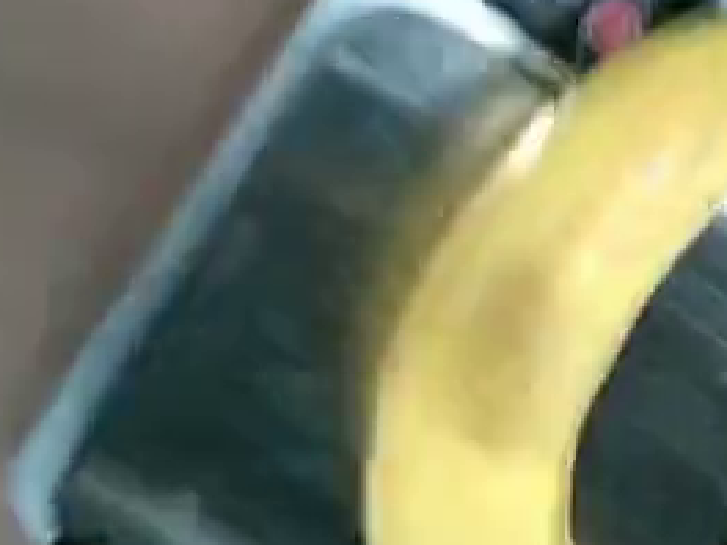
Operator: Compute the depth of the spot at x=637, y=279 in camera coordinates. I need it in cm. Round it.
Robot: That's 20 centimetres.
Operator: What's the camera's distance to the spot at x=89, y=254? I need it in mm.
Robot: Roughly 257 millimetres from the viewpoint.
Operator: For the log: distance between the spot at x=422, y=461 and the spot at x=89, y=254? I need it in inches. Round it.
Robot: Roughly 4 inches in a straight line.
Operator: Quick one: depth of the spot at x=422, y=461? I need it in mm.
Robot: Close to 205 millimetres.
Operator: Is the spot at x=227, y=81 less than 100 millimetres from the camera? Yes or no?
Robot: No
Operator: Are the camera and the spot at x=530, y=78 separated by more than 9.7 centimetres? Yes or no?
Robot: Yes
